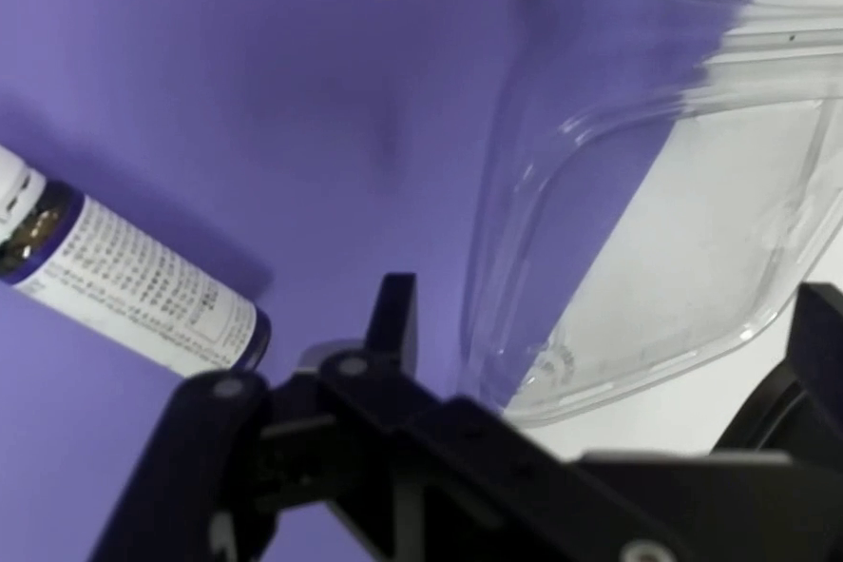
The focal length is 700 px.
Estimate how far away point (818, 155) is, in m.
0.316
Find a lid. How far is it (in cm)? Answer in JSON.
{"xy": [700, 220], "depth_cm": 28.9}
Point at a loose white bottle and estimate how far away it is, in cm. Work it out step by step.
Location: (141, 281)
Edge pixels: (65, 315), (121, 217)
Size in the image = sqrt((121 - 65)^2 + (315 - 217)^2) = 113 px
Actual size ≈ 2.4 cm
Depth = focal length * actual size / size in the image = 700 * 2.4 / 113 = 14.9 cm
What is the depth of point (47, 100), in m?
0.151
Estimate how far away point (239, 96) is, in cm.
17.2
